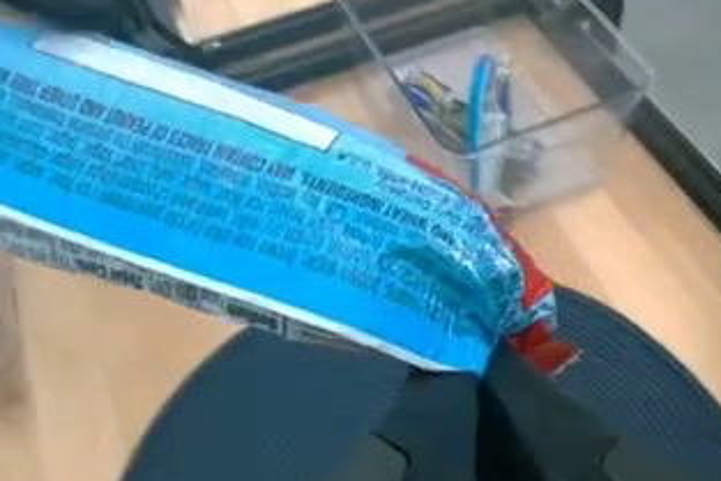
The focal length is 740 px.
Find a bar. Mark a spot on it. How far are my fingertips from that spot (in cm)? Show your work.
Where the fingertips would meet: at (477, 385), depth ≈ 10.9 cm
Bar: at (150, 169), depth ≈ 10.3 cm
Ahead = object depth − fingertip depth = 10.3 − 10.9 = -0.6 cm
Right of the fingertips ≈ -4.6 cm
Down from the fingertips ≈ -3.1 cm
Straight-line distance = √(ahead² + right² + down²) = √((-0.6)² + (-4.6)² + (-3.1)²) = 5.6 cm
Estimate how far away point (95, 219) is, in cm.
10.2
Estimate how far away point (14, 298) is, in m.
0.530
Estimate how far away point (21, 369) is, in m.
0.497
